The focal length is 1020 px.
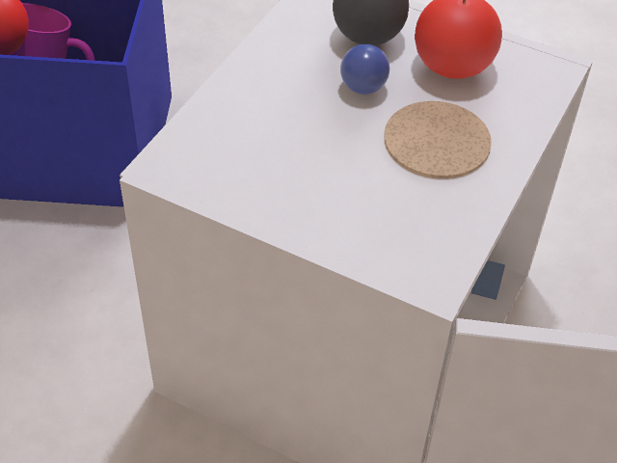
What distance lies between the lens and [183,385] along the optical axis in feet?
3.330

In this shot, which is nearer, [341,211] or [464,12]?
[341,211]

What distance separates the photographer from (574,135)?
132.5cm

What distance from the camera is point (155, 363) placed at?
1011mm

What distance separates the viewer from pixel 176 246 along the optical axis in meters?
0.845

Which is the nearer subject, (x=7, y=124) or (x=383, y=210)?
(x=383, y=210)

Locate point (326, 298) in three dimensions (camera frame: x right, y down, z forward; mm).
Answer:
(14, 52, 792)

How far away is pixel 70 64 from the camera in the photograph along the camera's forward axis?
1060mm

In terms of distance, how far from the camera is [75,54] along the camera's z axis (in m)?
1.304

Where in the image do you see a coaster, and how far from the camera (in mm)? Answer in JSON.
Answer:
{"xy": [437, 140], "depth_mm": 853}

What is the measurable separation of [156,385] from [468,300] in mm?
352

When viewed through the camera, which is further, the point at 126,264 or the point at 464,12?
the point at 126,264

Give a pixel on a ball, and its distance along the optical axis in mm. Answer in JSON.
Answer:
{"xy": [364, 68], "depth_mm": 863}

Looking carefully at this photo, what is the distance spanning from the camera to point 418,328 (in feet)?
2.496

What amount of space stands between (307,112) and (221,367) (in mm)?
252

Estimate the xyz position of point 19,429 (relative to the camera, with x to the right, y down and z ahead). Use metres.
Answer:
(-0.289, 0.198, 1.025)

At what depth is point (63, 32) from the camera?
1.203 meters

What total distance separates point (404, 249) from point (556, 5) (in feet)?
2.807

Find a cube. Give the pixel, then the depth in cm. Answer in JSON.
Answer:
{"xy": [489, 280], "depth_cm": 111.5}

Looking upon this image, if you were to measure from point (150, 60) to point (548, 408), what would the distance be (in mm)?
640
